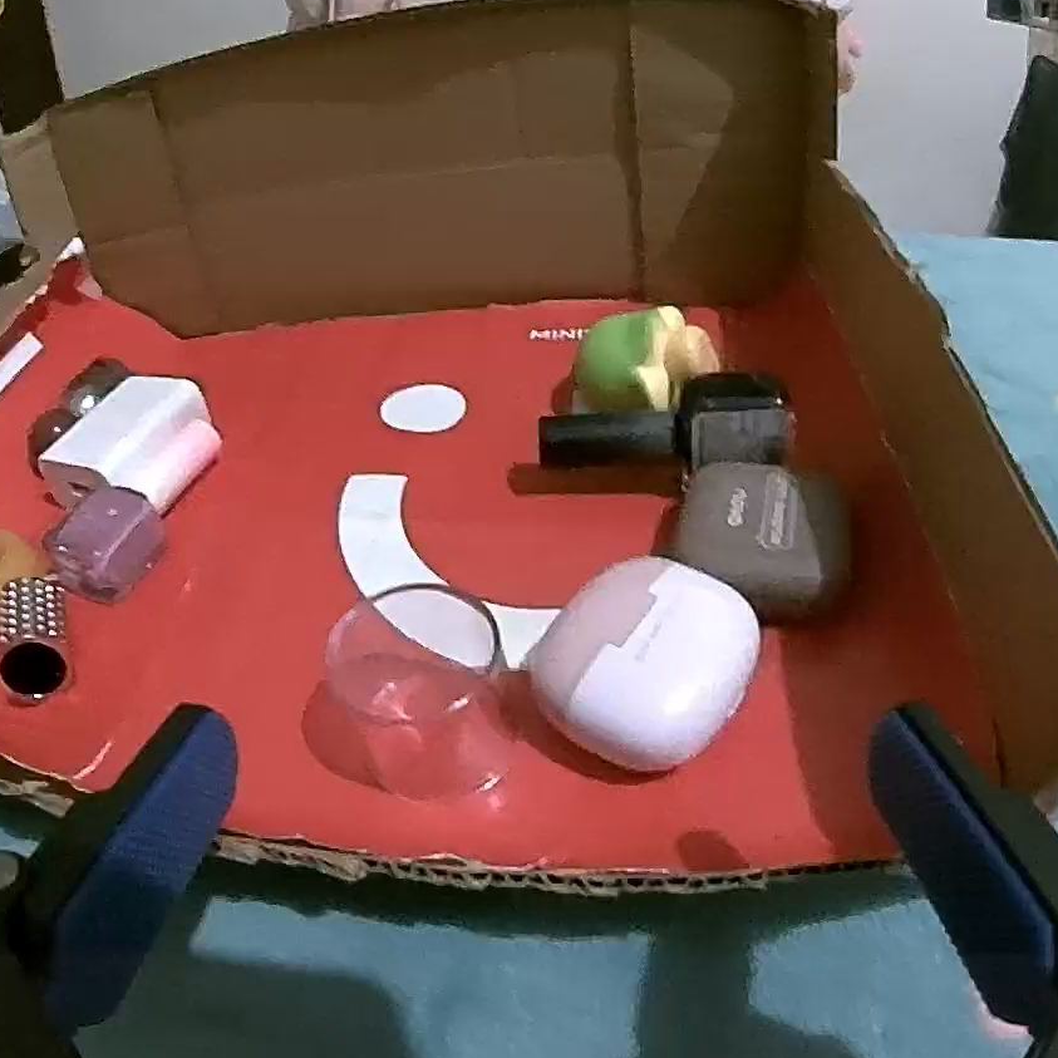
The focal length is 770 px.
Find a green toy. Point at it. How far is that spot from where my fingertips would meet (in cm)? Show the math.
Where the fingertips would meet: at (556, 701), depth ≈ 12.9 cm
Green toy: at (635, 359), depth ≈ 25.1 cm
Forward = object depth − fingertip depth = 25.1 − 12.9 = 12.2 cm
Right of the fingertips ≈ 2.7 cm
Down from the fingertips ≈ -8.0 cm
Total distance = √(forward² + right² + down²) = √(12.2² + 2.7² + (-8.0)²) = 14.8 cm
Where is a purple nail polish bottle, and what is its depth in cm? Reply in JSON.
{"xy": [107, 549], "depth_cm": 21.2}
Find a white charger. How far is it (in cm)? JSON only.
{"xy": [122, 433], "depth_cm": 25.0}
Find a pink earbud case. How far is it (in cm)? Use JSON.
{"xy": [646, 667], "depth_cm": 16.0}
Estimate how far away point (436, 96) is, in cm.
28.1
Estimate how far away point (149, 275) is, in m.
0.341
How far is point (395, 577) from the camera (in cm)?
21.8
